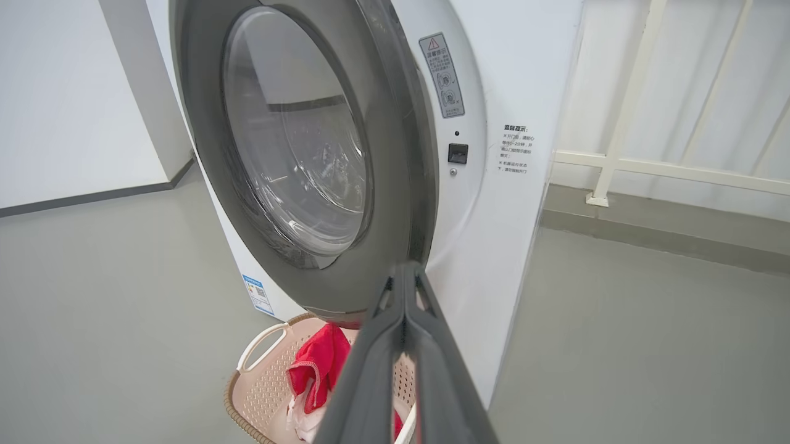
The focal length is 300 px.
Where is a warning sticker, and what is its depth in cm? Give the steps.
Location: (441, 76)
Opposite edges: (430, 36), (456, 116)
Size in pixels = sqrt((456 - 430)^2 + (116 - 36)^2) = 84 px
True size ≈ 8.2 cm
Depth = focal length * true size / size in pixels = 300 * 8.2 / 84 = 29.3 cm
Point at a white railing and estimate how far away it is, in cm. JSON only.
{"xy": [647, 167], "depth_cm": 101.3}
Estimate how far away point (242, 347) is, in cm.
71.2
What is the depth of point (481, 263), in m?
0.384
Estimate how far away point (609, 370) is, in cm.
62.5
